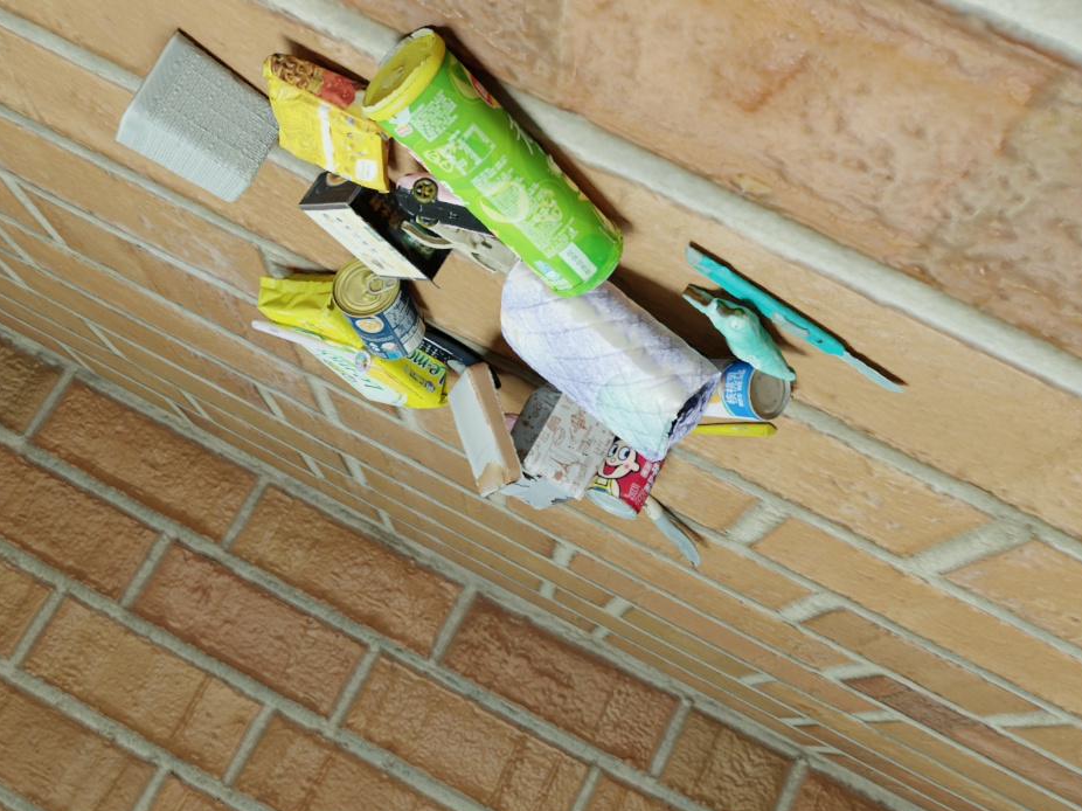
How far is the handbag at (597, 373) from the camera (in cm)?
91.3
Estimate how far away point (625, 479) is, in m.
1.196
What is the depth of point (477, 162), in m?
0.734
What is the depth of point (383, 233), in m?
0.970
